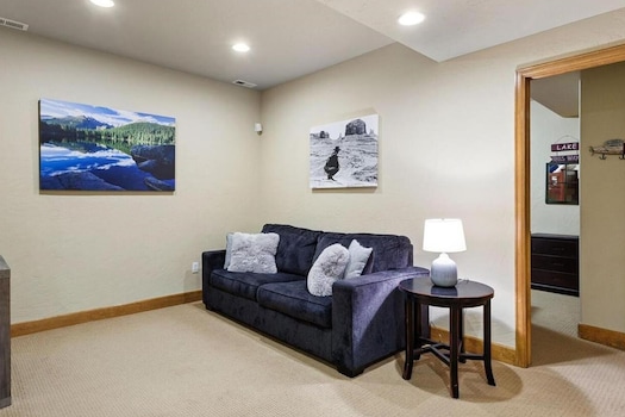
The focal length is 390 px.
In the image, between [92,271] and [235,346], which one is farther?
[92,271]

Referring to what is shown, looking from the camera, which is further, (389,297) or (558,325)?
(558,325)

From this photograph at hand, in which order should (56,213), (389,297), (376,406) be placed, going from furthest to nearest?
(56,213), (389,297), (376,406)

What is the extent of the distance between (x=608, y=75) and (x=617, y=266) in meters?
1.56

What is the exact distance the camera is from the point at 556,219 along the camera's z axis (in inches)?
218

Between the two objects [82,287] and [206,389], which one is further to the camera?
[82,287]

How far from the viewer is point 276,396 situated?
7.76ft

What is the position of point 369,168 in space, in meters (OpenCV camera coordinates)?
(0.55, -0.39, 3.78)

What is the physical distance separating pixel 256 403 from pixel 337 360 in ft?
2.13

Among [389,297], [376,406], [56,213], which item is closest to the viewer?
[376,406]

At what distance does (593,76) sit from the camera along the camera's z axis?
3.31m

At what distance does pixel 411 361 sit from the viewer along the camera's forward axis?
103 inches

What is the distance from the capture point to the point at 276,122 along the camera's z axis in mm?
4889

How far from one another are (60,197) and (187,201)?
1254mm

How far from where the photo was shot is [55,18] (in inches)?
119

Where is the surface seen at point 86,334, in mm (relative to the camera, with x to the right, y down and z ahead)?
(-1982, 1098, 3400)

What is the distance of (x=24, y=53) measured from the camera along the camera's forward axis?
3324mm

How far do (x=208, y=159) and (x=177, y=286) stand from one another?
4.94 ft

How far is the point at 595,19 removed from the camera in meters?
2.48

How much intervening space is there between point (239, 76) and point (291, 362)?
320cm

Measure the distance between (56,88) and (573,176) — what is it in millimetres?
6219

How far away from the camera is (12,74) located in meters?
3.27

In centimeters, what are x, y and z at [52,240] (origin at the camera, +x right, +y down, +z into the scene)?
(-235, 28, 350)
